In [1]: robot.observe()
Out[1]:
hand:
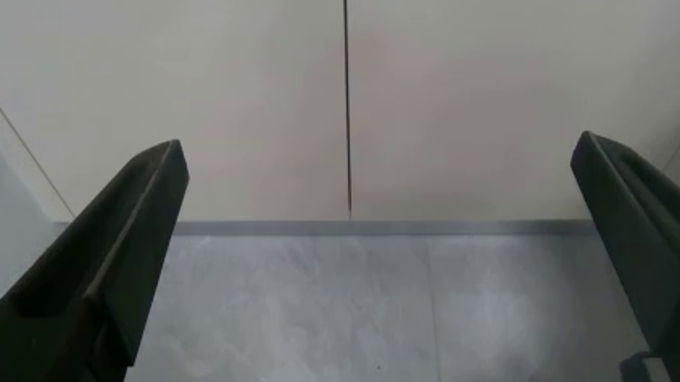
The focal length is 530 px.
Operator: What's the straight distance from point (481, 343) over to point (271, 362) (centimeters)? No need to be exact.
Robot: 32 centimeters
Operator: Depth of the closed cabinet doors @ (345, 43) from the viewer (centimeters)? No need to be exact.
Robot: 53 centimeters
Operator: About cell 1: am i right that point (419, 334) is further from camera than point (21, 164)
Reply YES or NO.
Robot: YES
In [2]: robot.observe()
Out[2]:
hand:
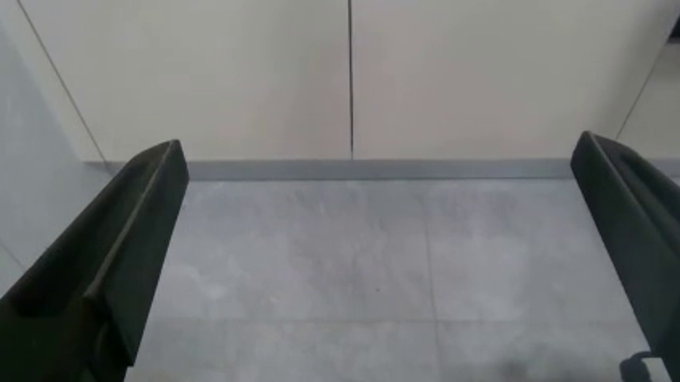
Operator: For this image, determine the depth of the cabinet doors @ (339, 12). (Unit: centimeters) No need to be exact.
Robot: 65 centimeters
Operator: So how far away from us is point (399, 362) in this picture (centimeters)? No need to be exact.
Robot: 79 centimeters
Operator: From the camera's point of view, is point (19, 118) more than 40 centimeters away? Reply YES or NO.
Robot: YES
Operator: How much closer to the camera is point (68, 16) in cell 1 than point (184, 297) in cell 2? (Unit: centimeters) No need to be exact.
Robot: 35 centimeters
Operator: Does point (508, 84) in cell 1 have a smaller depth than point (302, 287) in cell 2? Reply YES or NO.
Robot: YES
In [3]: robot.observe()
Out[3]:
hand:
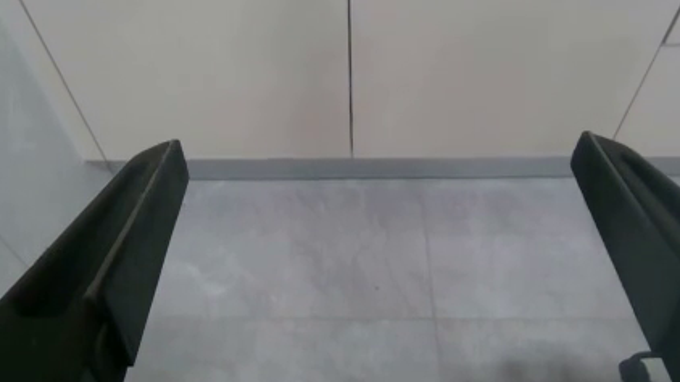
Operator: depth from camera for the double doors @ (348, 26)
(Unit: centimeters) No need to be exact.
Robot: 67 centimeters
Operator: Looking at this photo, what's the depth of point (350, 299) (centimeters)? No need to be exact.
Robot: 86 centimeters
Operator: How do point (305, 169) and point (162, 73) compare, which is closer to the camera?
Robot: point (162, 73)
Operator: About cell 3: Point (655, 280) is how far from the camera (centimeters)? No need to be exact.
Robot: 9 centimeters
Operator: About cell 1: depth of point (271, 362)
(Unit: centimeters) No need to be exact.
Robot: 80 centimeters
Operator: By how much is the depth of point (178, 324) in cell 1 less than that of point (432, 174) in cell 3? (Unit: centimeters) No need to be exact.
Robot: 16 centimeters
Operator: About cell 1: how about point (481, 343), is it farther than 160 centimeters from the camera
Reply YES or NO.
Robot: NO
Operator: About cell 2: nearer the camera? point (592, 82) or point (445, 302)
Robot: point (592, 82)
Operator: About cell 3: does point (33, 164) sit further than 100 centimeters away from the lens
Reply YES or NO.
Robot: NO
